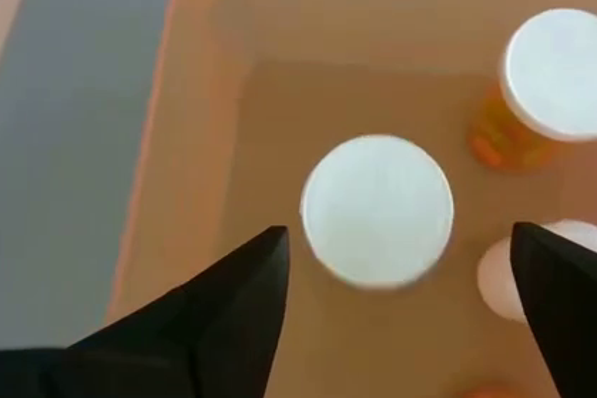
To steer the gripper away from the orange bin at (329,46), which vertical direction in the image is correct?
[A] up [B] down
Answer: B
Which direction, right or left, would a robot push the white cap at (570,60) to get it to the orange bin at (329,46)?
[A] left [B] right
Answer: A
